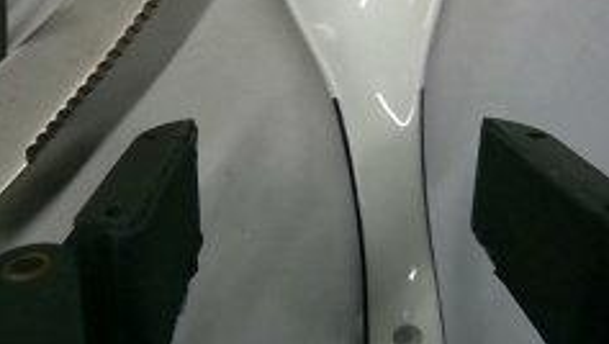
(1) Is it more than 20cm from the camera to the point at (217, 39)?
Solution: nope
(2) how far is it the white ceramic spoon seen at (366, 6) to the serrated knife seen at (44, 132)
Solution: 7.0cm
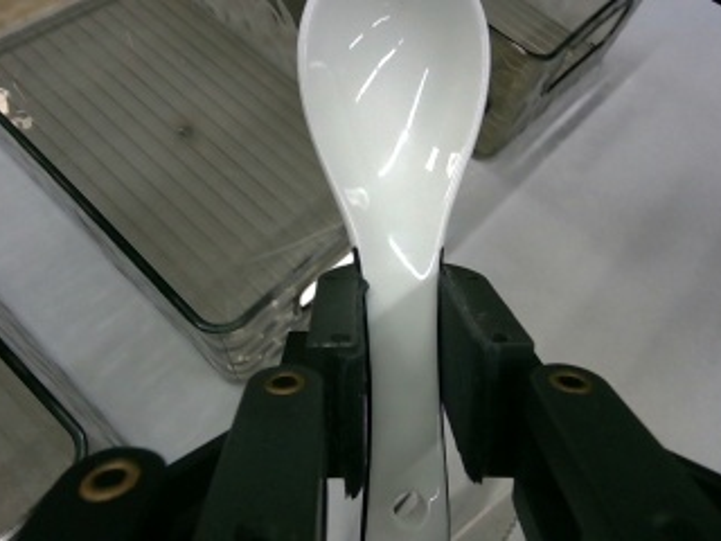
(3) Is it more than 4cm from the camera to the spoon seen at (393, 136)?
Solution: yep
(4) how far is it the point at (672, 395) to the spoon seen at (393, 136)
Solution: 22.8cm
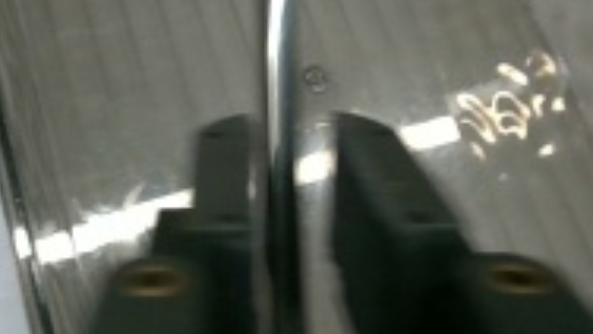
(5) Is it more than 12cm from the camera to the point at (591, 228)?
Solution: yep
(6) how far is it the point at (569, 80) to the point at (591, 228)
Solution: 4.3cm
